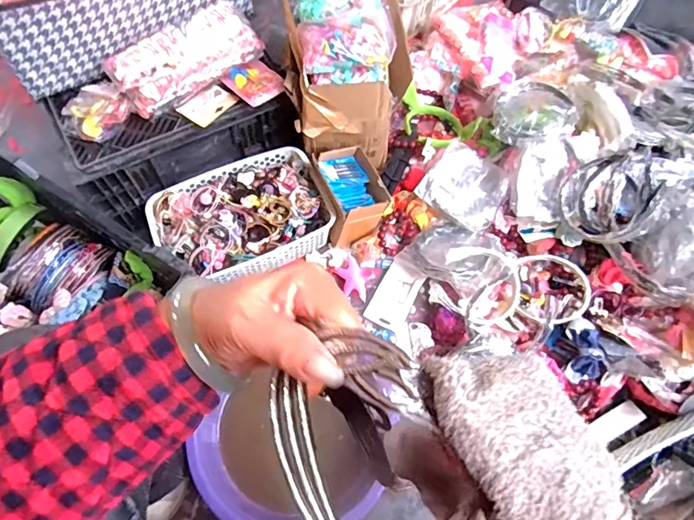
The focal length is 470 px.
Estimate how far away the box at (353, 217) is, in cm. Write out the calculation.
Opposite edges: (338, 149), (362, 238)
Physical span ≈ 16.9 cm
Span in pixels = √((362 − 338)² + (238 − 149)²) = 92 px
Distance from the camera = focal length × physical span ÷ span in pixels = 470 × 16.9 ÷ 92 = 86.3 cm
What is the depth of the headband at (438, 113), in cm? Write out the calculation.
Opposite edges: (401, 97), (473, 135)
Physical span ≈ 16.9 cm
Span in pixels = √((473 − 401)² + (135 − 97)²) = 81 px
Distance from the camera = focal length × physical span ÷ span in pixels = 470 × 16.9 ÷ 81 = 98.1 cm
